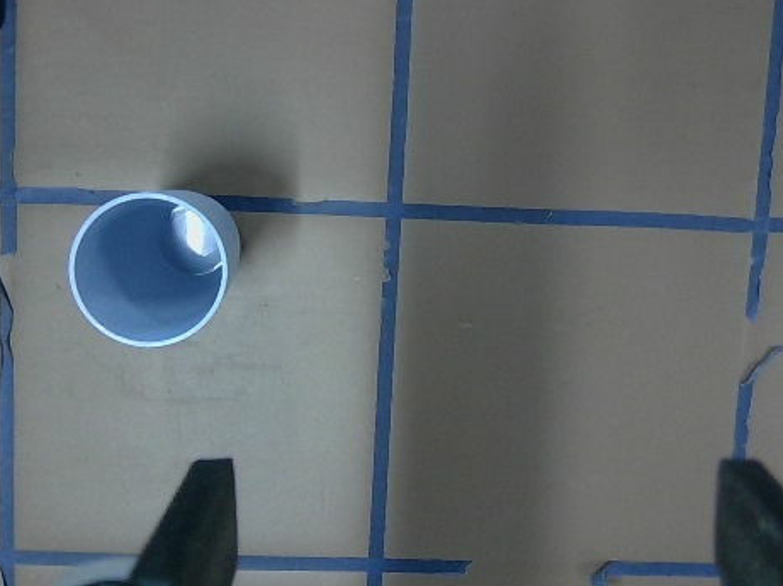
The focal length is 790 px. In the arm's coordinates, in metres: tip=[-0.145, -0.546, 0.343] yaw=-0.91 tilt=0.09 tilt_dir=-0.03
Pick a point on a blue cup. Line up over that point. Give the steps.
Blue cup: at (153, 260)
Where the gripper would land: (401, 263)
Gap right in the image ~ -0.153 m
Gap up in the image ~ 0.008 m
Image right, in the arm's axes = (cos(yaw), sin(yaw)) = (cos(-0.91), sin(-0.91)) = (0.614, -0.790)
Image up, in the arm's axes = (-sin(yaw), cos(yaw)) = (0.790, 0.614)
Move = gap right * image right + gap up * image up = -0.153 * (0.614, -0.790) + 0.008 * (0.790, 0.614) = (-0.088, 0.126) m
Target = tip + move = (-0.145, -0.546) + (-0.088, 0.126) = (-0.233, -0.420) m
Length of the move = sqrt((-0.088)**2 + 0.126**2) = 0.154 m
Lined up to begin with (within 0.02 m)? 0.154 >= 0.02, so no
